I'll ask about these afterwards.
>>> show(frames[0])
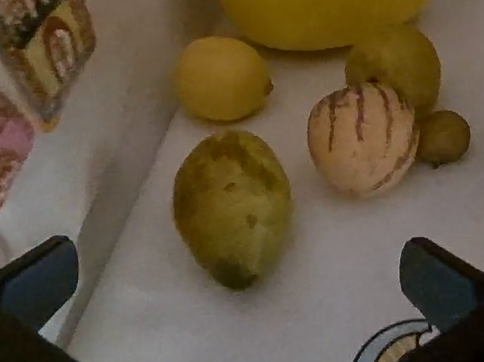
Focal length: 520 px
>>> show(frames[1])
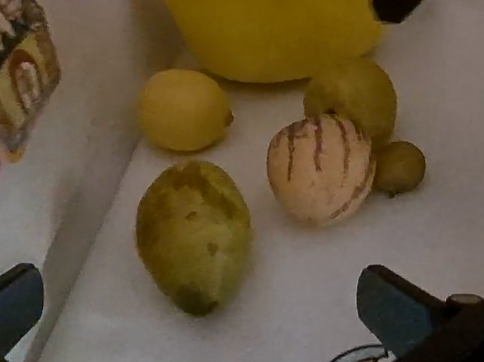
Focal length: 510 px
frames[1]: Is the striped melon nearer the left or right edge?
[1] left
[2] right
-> [2] right
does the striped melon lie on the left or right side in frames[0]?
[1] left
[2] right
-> [2] right
